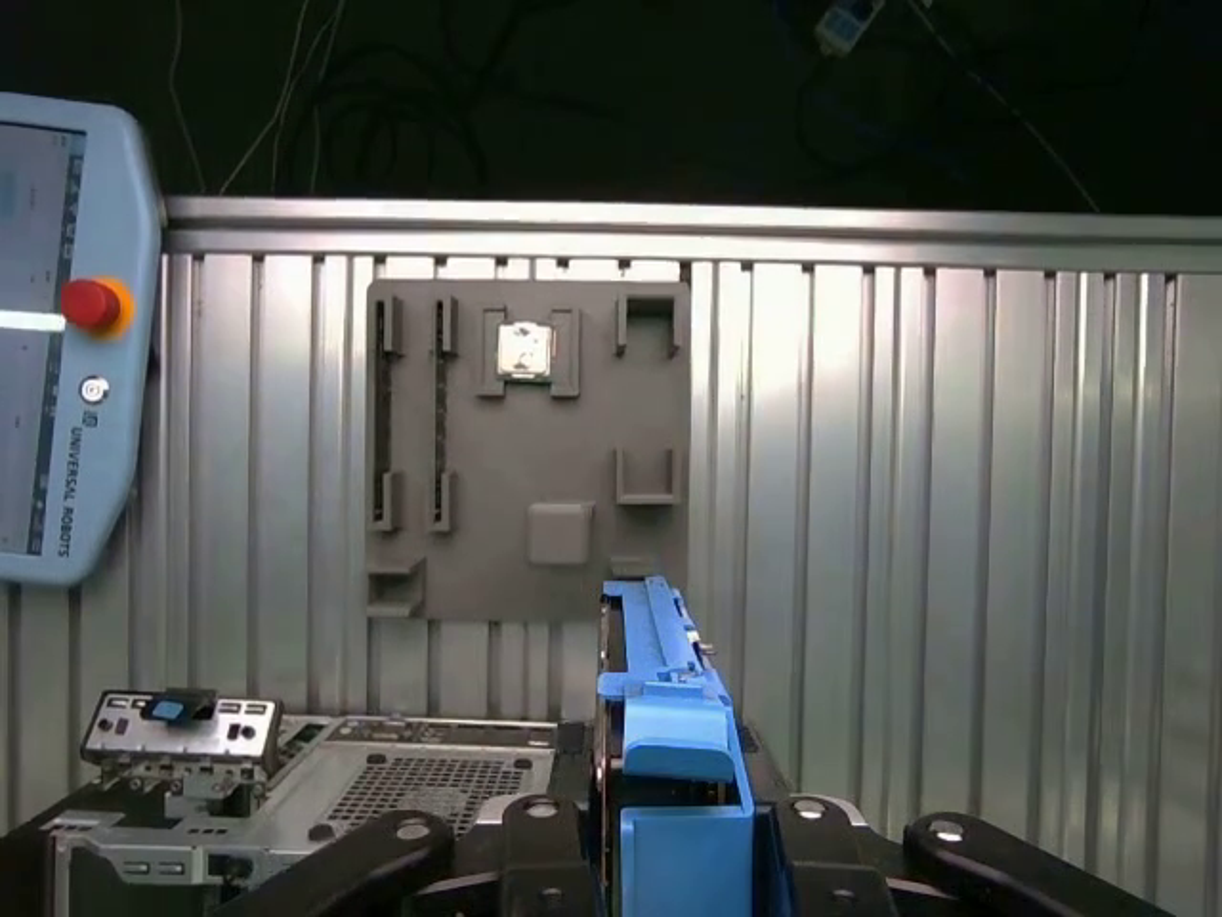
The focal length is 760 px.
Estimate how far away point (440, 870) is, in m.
0.102
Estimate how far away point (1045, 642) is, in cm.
49.1
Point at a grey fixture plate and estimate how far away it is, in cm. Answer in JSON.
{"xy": [526, 449], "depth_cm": 48.0}
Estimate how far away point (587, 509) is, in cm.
35.0
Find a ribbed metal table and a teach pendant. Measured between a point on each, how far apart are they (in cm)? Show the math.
Ribbed metal table: pixel (955, 497), depth ≈ 49.0 cm
Teach pendant: pixel (58, 344), depth ≈ 45.5 cm
Gap across the image ≈ 57.0 cm
Depth gap = 49.0 - 45.5 = 3.5 cm
Straight-line distance = √(gap across the image² + depth gap²) = √(57.0² + 3.5²) = 57.1 cm
